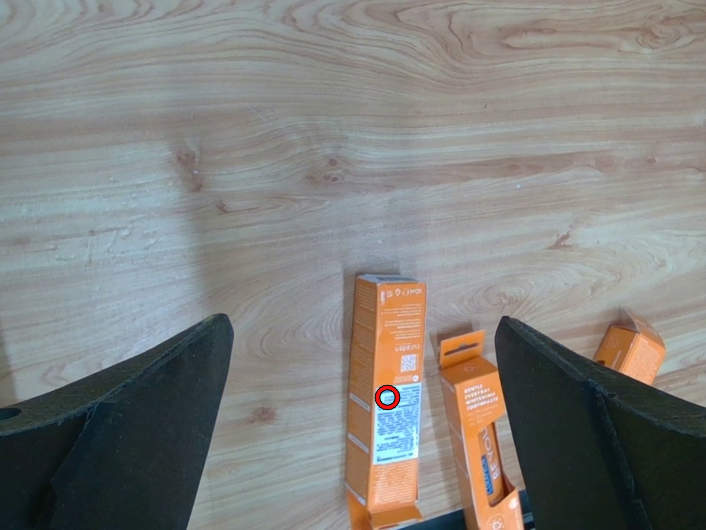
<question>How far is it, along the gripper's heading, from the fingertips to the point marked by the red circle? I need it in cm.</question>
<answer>approximately 5.5 centimeters</answer>
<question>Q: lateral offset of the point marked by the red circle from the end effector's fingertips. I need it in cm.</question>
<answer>1.5 centimeters right</answer>
